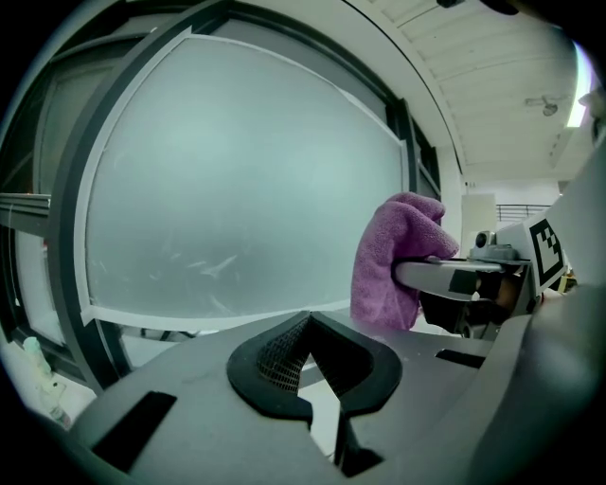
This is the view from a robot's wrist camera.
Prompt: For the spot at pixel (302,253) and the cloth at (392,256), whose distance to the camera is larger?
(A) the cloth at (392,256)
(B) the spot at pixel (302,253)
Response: B

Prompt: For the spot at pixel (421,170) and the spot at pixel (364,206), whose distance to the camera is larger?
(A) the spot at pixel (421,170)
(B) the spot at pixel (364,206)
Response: A

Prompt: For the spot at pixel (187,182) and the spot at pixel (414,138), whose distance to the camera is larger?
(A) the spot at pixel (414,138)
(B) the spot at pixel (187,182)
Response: A

